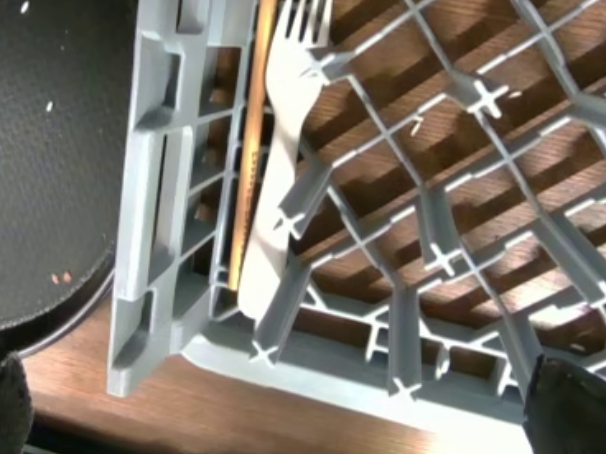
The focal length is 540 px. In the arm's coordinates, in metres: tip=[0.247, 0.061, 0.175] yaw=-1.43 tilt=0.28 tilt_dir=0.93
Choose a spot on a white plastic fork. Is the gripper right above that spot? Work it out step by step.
White plastic fork: at (292, 124)
Spot straight below the gripper: (352, 173)
Error right in the image ≈ -0.026 m
Error up in the image ≈ 0.028 m
Image right, in the arm's axes = (cos(yaw), sin(yaw)) = (cos(-1.43), sin(-1.43)) = (0.140, -0.990)
Image up, in the arm's axes = (-sin(yaw), cos(yaw)) = (0.990, 0.140)
Move = error right × image right + error up × image up = -0.026 × (0.140, -0.990) + 0.028 × (0.990, 0.140) = (0.024, 0.030) m
Goal = tip + move = (0.247, 0.061) + (0.024, 0.030) = (0.271, 0.091) m
Length of the move = √(0.024² + 0.030²) = 0.038 m
Lined up (within 0.02 m)? 0.038 ≥ 0.02, so no
